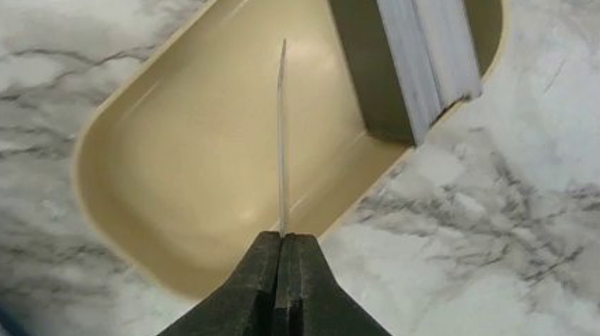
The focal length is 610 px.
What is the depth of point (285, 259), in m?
0.12
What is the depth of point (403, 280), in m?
0.31
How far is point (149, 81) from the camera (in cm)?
26.9
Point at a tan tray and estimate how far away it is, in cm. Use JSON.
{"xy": [175, 151], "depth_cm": 28.1}
